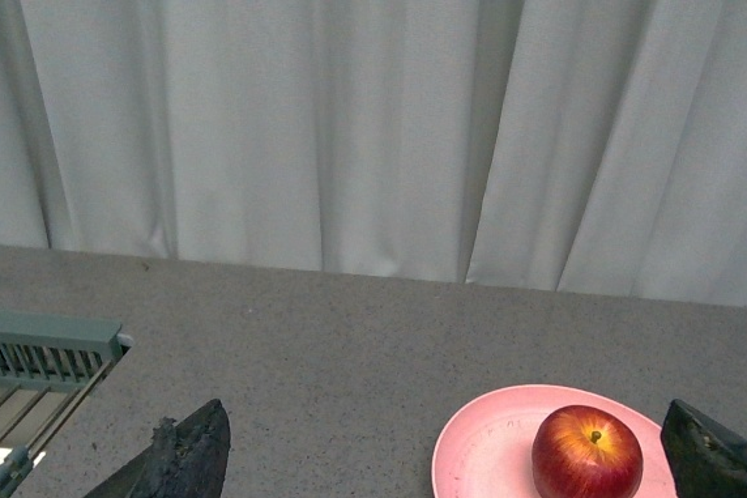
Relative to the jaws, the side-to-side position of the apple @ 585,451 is 5.1 in to the right.
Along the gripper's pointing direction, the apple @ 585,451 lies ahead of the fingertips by 7.8 in.
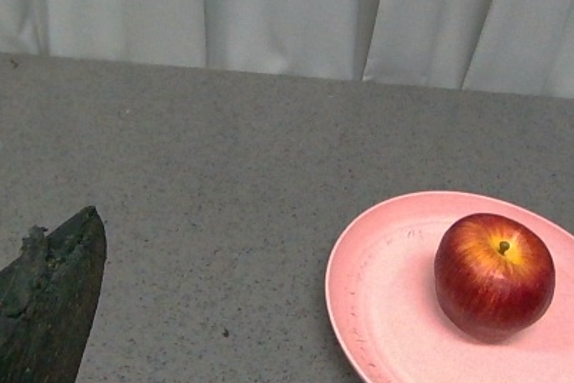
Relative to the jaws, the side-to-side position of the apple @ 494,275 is 5.1 in to the right.
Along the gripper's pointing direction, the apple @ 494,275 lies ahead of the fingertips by 7.5 in.
